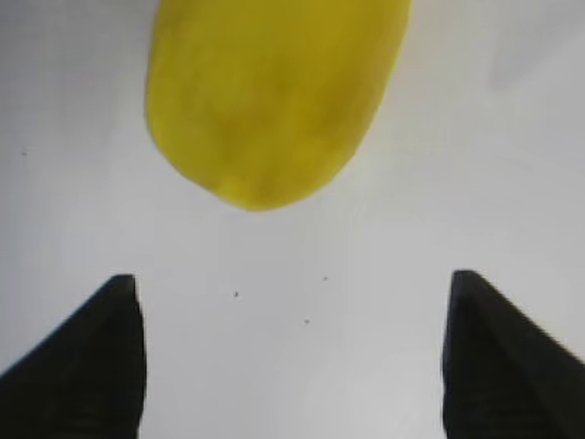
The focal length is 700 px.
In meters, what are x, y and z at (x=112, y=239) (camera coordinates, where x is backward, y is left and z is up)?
(-0.223, 0.056, -0.006)

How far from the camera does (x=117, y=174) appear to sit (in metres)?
0.215

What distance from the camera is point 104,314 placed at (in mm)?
101

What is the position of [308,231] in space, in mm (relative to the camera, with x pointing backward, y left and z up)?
(-203, -5, -3)

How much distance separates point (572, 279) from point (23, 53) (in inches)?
6.55

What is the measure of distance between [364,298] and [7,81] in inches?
4.88

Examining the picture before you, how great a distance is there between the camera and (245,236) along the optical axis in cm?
20.9

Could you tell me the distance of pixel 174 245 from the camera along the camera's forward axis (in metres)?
0.217

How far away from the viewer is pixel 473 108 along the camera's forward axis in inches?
7.01

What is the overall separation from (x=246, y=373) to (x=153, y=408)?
0.038 meters

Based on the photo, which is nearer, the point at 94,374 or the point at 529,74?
the point at 94,374

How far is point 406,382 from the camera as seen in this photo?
21.1 centimetres

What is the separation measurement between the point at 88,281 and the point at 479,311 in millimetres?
159

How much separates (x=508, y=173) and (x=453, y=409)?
0.283ft

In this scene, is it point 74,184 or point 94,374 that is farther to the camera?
point 74,184

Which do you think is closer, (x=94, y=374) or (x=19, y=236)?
(x=94, y=374)

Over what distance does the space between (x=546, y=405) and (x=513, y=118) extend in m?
0.109

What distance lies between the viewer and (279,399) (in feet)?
0.738

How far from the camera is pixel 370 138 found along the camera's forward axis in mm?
188

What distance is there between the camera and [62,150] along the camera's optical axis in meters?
0.216

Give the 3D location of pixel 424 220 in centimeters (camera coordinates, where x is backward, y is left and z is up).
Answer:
(-19.2, -3.6, 0.0)
